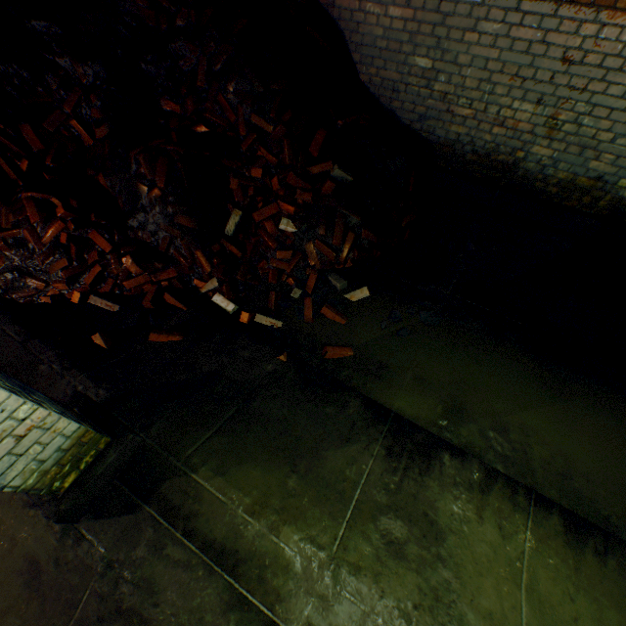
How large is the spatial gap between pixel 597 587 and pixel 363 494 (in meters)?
1.73

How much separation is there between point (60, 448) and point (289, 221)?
9.75 ft

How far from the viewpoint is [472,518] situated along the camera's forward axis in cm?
245

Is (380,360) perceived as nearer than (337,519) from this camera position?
No

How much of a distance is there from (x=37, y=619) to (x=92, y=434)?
1266 millimetres

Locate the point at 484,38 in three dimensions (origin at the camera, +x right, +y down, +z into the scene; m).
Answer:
(1.69, -2.70, 3.08)

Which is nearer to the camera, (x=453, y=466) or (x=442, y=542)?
(x=442, y=542)

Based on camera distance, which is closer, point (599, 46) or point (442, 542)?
point (442, 542)

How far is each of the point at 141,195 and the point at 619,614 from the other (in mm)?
5374

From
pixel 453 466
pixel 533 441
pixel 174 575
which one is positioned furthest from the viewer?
pixel 533 441

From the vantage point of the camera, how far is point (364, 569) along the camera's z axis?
2.06m

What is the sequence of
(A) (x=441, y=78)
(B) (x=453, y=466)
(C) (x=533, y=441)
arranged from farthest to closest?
1. (A) (x=441, y=78)
2. (C) (x=533, y=441)
3. (B) (x=453, y=466)

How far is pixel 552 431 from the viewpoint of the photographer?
298cm

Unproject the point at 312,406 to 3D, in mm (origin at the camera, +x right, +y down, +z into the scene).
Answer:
(-5, 882, 2957)

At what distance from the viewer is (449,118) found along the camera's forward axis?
374 centimetres

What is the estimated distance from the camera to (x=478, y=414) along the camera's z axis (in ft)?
10.1

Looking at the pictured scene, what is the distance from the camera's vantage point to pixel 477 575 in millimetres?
2197

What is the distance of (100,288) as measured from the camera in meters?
3.51

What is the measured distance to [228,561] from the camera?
6.72ft

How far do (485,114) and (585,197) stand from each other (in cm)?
149

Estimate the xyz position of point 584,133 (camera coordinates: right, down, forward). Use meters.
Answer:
(2.78, -1.84, 3.21)

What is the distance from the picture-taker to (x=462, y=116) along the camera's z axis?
3.66 m

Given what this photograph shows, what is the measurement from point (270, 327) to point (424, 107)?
10.6 feet
